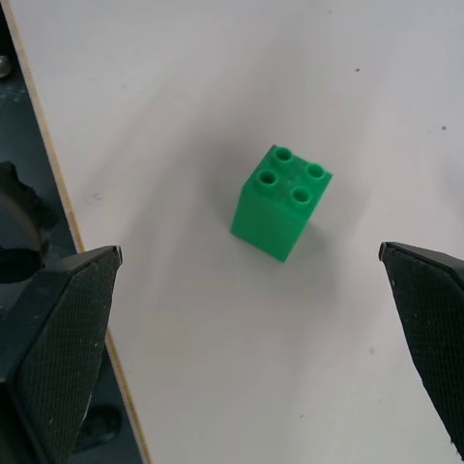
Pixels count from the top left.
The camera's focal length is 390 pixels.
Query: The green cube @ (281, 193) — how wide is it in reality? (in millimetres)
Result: My estimate is 30 millimetres.
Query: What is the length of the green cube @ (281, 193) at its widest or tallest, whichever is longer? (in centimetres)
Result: Estimated 4.7 centimetres.
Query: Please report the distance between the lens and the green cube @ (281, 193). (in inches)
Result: I'd say 6.4 inches.
